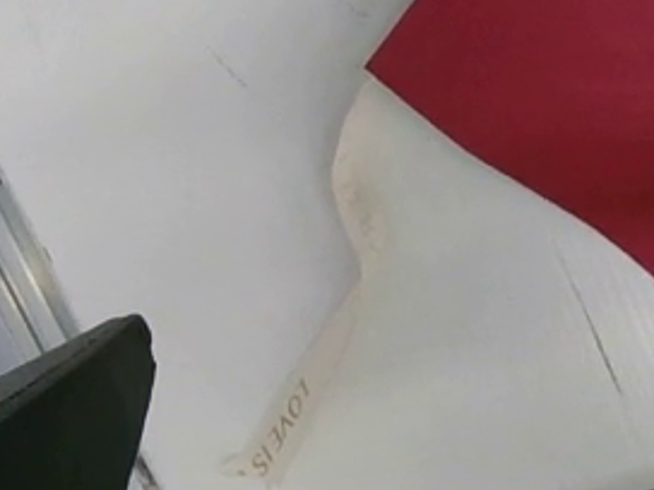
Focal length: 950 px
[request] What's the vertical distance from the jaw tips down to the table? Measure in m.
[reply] The drop is 0.210 meters.
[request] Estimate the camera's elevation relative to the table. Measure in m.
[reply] The camera is at 0.347 meters.
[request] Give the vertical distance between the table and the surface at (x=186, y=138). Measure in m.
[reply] It's 0.000 meters up.
